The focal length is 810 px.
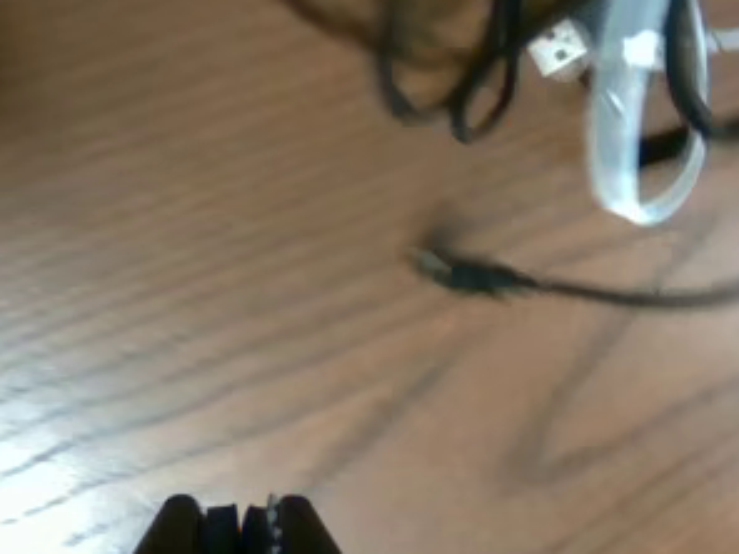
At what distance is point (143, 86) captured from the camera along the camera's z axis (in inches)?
6.58

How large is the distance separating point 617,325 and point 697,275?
0.122ft

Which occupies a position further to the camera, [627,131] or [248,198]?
[627,131]

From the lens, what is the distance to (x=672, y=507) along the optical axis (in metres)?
0.296

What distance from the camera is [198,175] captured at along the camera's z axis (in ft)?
0.583

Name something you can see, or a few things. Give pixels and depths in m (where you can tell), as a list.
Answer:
- black plug [458, 268]: 0.224 m
- white cable [625, 88]

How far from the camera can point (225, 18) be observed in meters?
0.175

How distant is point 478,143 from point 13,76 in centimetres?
12.0

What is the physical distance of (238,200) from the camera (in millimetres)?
184

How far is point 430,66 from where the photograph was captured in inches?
8.19

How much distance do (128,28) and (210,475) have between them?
10.5 cm

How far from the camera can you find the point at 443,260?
0.221 meters

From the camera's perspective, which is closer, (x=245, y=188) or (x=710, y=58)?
(x=245, y=188)

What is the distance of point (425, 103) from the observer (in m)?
0.209

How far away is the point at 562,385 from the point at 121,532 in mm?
138

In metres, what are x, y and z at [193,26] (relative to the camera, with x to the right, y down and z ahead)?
(-0.038, -0.054, 0.171)

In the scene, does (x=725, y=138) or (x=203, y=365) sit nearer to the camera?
(x=203, y=365)

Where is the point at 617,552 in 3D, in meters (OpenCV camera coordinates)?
(0.080, 0.091, 0.284)
